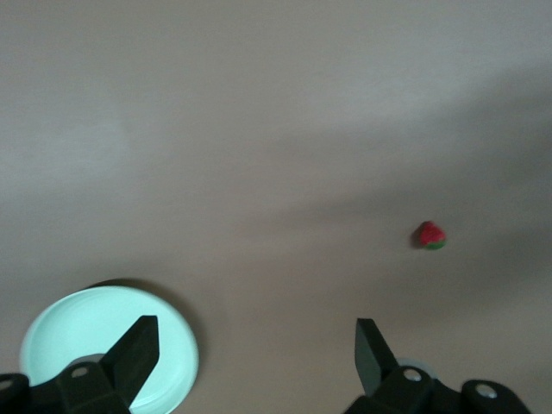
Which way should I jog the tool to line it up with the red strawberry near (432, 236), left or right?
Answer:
right
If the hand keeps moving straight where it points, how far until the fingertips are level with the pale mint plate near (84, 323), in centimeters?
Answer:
~23.7 centimeters
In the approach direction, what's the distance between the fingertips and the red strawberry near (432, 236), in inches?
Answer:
~10.5 inches
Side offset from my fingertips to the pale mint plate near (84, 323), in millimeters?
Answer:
left by 230 millimeters
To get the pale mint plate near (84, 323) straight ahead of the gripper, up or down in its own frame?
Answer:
down
